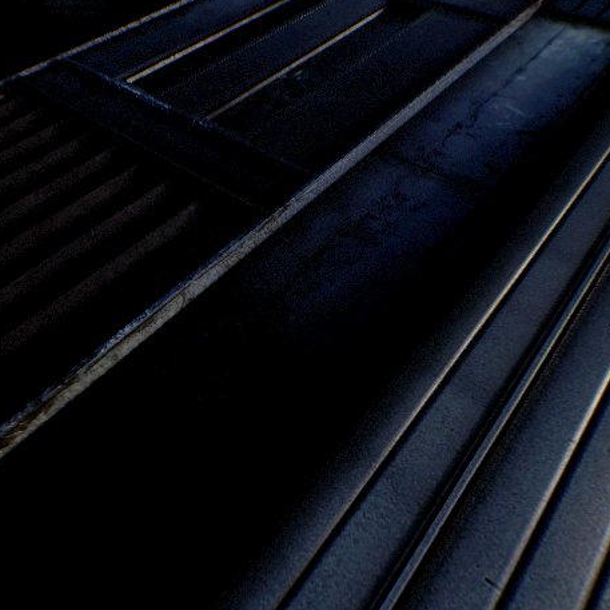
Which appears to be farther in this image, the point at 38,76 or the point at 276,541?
the point at 38,76

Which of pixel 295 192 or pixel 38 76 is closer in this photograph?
pixel 295 192

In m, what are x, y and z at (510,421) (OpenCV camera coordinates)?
(1.41, 0.81, 2.97)

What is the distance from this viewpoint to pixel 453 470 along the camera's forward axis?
2.76 m

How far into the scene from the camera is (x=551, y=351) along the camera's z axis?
10.9 feet

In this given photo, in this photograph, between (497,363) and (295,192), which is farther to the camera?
(295,192)

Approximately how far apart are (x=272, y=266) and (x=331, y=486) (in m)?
1.97

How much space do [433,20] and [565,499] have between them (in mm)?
6661

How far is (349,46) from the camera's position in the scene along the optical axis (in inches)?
258

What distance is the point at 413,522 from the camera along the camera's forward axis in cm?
256

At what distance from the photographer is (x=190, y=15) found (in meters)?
7.02

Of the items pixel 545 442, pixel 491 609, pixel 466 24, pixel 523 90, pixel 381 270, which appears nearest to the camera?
pixel 491 609

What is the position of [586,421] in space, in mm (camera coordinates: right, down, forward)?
(1916, 806, 2975)

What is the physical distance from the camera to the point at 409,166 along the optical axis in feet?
15.6

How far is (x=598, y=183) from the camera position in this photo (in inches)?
179

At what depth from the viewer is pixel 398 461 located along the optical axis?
2794mm

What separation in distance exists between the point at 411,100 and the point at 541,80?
196 cm

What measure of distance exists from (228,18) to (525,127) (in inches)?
187

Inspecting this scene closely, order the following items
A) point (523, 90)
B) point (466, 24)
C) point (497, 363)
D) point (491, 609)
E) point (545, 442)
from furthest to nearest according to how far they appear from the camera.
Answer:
1. point (466, 24)
2. point (523, 90)
3. point (497, 363)
4. point (545, 442)
5. point (491, 609)

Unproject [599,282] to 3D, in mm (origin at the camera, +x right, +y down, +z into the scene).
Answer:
(2466, -172, 3747)

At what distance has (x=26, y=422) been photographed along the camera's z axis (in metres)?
2.78

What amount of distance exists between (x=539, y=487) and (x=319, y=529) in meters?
1.41

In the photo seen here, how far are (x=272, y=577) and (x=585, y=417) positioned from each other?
234cm
